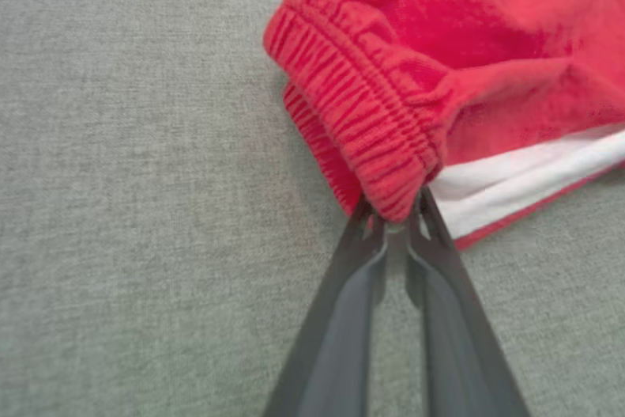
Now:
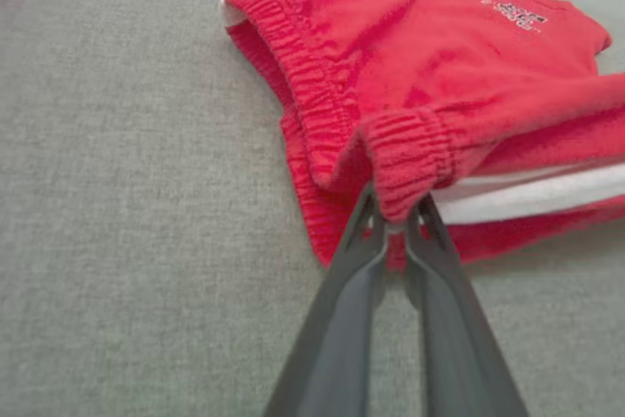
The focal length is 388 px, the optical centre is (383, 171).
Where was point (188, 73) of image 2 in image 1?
[56, 66]
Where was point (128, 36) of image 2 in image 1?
out of view
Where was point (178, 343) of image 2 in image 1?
out of view
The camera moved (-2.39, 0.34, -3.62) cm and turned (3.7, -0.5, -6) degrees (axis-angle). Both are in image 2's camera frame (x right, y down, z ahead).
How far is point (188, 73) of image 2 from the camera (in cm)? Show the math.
Same point in image 1: (56, 66)
Lens distortion: too large to triangulate
Depth: about 17.6 cm
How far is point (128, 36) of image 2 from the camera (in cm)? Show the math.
Same point in image 1: out of view, so can't triangulate
Depth: about 18.1 cm
